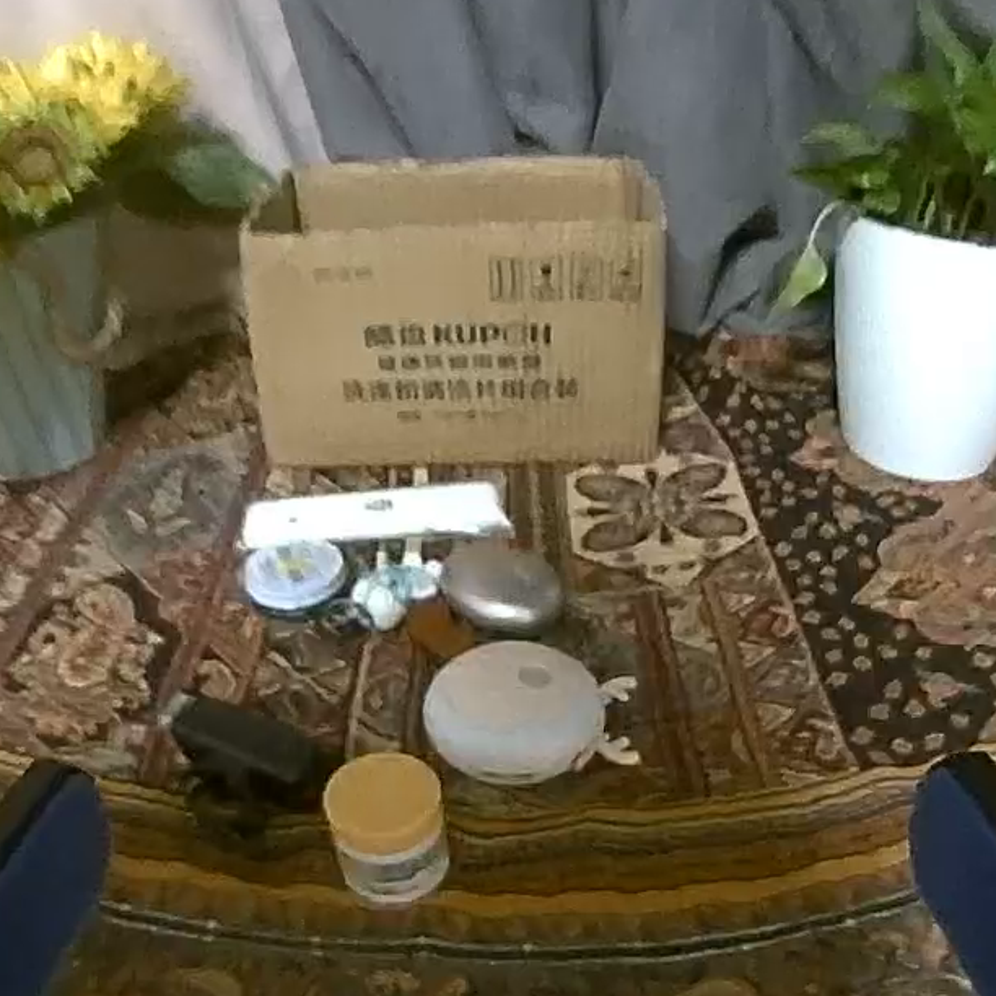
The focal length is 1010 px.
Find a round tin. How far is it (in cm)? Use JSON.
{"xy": [295, 576], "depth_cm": 47.6}
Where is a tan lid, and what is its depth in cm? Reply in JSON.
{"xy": [384, 829], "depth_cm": 31.8}
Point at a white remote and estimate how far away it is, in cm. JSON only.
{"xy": [375, 519], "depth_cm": 52.9}
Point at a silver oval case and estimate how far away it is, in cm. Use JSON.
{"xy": [503, 589], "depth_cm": 45.6}
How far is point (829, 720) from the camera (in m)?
0.40
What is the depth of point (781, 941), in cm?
30.9
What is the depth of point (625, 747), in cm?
38.1
